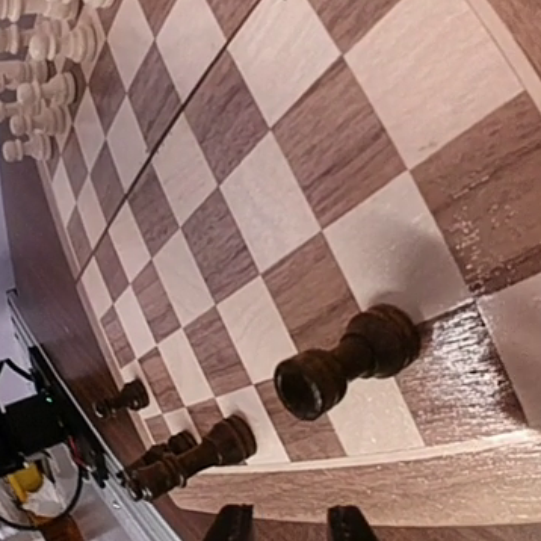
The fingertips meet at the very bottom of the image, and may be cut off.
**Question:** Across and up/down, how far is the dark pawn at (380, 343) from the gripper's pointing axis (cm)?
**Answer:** It's 1.9 cm right and 2.7 cm up.

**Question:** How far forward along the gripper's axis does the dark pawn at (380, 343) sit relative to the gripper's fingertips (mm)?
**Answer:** 27 mm forward.

